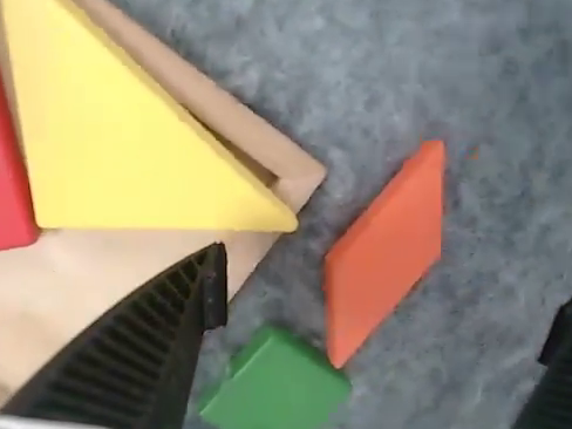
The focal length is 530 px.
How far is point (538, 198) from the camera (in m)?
0.171
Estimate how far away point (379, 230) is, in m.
0.155
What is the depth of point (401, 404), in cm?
18.3
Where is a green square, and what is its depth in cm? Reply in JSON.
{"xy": [276, 389], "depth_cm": 16.7}
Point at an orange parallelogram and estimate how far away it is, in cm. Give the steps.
Position in the image: (383, 247)
Edge pixels: (352, 223), (418, 280)
Size in pixels = √((418 - 352)² + (280 - 223)²) = 87 px
Physical size ≈ 2.7 cm
Depth = focal length · physical size / size in pixels = 530 · 2.7 / 87 = 16.4 cm
